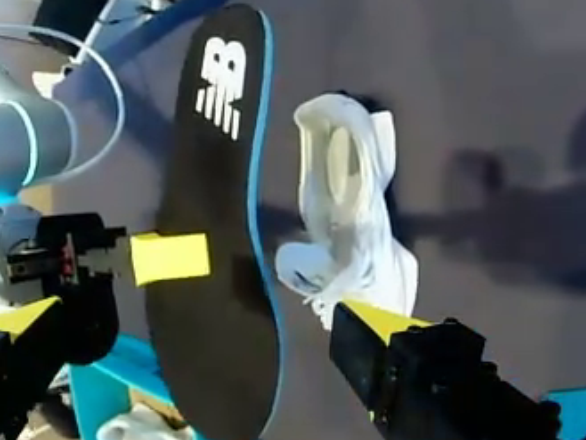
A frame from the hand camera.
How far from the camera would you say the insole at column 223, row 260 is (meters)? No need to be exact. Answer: Around 0.19m.
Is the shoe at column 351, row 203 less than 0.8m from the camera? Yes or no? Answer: yes
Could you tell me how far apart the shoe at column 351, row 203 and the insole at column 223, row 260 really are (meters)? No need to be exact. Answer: I'd say 0.20m.
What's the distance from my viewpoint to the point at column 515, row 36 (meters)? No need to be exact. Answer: Looks like 0.33m.
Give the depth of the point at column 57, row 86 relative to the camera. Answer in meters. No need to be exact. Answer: It's about 0.85m away.
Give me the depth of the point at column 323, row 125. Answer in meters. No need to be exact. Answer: 0.37m or so.
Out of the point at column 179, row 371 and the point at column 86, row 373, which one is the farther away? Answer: The point at column 86, row 373 lies farther out.
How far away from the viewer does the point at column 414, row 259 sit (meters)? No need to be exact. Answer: The depth is 0.41m.
